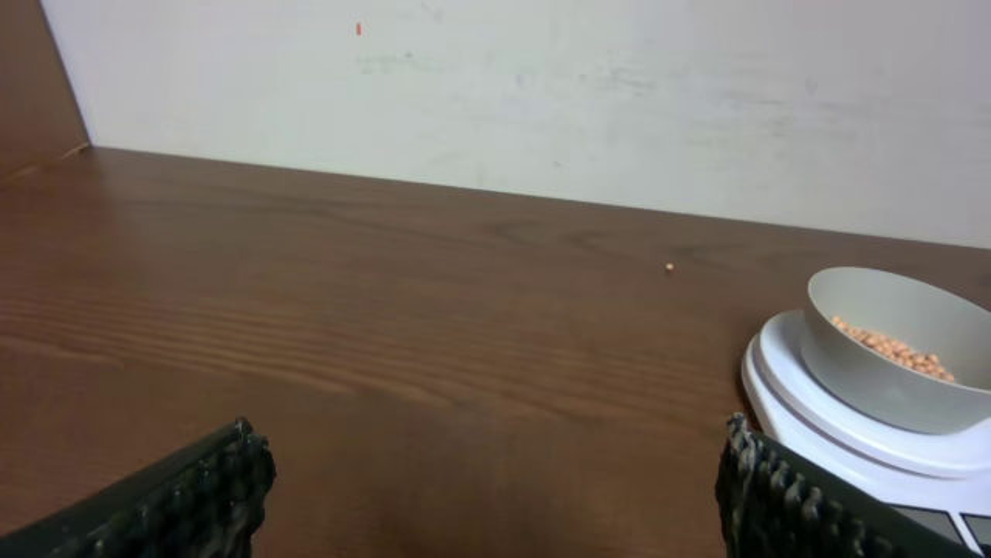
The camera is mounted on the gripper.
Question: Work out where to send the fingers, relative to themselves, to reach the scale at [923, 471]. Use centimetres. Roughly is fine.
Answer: 23 cm right; 14 cm down; 13 cm forward

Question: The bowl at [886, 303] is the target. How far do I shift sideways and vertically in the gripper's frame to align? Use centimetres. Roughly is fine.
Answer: 27 cm right; 9 cm down

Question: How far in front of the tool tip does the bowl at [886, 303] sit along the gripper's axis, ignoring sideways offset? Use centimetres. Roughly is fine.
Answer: Roughly 23 cm

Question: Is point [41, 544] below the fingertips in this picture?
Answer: Yes

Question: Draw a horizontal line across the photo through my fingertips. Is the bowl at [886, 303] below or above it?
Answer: Above

